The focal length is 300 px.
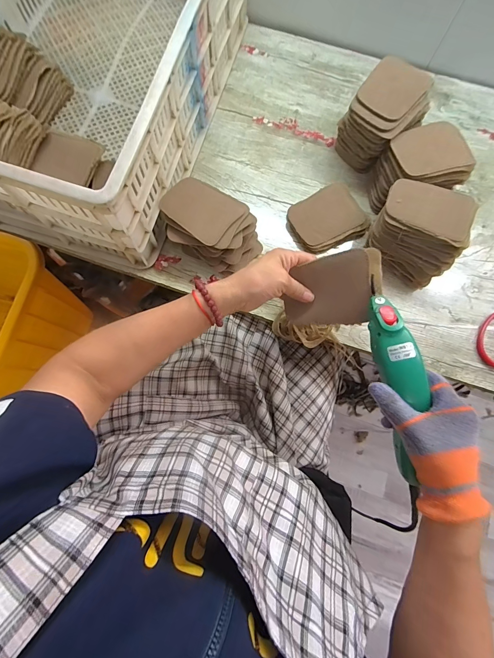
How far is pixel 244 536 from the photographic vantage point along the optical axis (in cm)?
22.2

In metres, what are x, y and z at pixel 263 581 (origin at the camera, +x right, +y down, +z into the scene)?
(0.011, 0.176, 0.206)

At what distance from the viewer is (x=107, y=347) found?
31.4 centimetres

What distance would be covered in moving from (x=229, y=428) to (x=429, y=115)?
0.71 metres

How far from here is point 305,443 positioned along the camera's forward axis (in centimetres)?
48.4

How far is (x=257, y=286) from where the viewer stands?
0.34 m

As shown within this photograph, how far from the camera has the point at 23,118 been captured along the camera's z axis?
0.41 m

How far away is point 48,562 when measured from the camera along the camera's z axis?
0.477 ft

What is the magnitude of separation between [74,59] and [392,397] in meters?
0.82

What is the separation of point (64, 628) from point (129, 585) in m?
0.03

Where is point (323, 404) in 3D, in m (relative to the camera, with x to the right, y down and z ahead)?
(0.134, 0.132, 0.517)

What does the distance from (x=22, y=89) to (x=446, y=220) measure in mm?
704

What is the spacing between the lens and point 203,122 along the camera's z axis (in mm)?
556

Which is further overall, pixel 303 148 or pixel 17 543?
pixel 303 148

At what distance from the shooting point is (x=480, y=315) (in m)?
0.49

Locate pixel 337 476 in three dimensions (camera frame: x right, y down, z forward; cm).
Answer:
(29.1, 47.8, 95.5)

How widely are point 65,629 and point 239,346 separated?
374mm

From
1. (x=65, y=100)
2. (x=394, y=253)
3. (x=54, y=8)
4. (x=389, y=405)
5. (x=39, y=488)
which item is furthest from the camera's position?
(x=54, y=8)

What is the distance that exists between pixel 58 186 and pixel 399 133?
49.6 cm

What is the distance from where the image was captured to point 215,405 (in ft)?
1.56

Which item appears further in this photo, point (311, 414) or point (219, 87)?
point (219, 87)

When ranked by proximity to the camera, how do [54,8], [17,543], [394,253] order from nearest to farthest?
[17,543], [394,253], [54,8]
